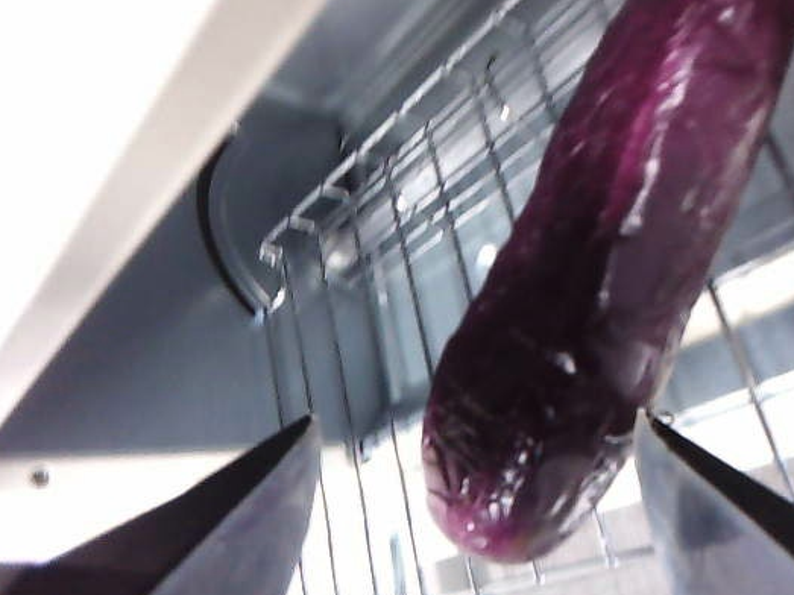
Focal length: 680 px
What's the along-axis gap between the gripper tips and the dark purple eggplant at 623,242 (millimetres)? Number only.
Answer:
11
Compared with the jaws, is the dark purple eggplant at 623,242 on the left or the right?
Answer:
right
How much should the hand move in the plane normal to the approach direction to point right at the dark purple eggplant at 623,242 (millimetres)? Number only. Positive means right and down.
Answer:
[27, -35]
